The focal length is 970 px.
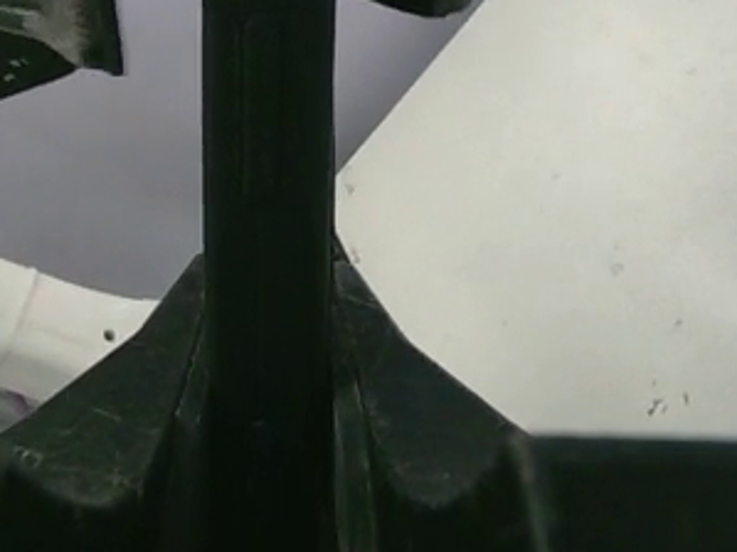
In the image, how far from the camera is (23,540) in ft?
0.13

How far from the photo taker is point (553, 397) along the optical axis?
1.682 feet

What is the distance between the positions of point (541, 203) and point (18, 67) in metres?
0.36

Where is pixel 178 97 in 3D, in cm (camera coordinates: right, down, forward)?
(-15.1, -14.2, 75.4)

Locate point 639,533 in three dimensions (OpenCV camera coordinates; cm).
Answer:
(0.9, 0.9, 3.4)

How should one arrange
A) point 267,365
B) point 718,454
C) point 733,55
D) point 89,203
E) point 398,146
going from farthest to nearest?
point 89,203 → point 398,146 → point 733,55 → point 267,365 → point 718,454

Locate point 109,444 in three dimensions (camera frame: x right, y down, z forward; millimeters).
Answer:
(-21, 14, 80)

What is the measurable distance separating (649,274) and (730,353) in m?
0.07

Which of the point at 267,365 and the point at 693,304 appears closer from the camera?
the point at 267,365

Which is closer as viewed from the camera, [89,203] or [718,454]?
[718,454]

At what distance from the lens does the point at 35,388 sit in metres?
0.50

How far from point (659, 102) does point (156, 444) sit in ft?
1.68

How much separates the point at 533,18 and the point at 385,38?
0.15 meters

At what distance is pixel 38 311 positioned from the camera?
0.49m

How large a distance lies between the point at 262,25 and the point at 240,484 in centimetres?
4.4

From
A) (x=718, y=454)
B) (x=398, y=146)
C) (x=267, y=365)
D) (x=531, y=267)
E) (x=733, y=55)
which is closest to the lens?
(x=718, y=454)

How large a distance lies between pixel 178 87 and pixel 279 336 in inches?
27.15

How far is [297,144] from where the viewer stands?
0.09 m

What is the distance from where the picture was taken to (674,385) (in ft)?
1.52

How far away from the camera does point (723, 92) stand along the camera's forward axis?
1.692ft

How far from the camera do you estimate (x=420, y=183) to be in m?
0.68

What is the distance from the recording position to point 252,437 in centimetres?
9.5
